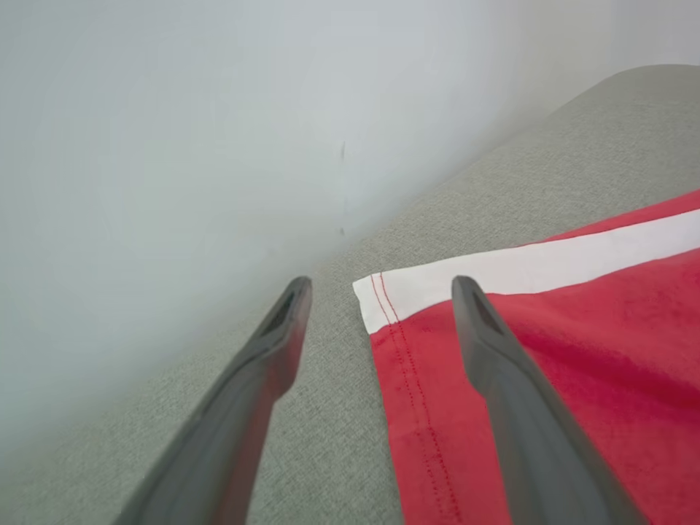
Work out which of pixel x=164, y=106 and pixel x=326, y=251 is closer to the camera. pixel x=164, y=106
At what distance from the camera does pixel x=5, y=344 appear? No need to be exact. ~270 mm
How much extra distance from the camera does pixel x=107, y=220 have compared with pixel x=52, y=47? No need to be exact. ~60 mm
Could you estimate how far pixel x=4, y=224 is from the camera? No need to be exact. ~241 mm
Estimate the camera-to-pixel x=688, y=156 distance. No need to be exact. ~266 mm
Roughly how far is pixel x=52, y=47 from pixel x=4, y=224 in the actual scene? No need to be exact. ~119 mm
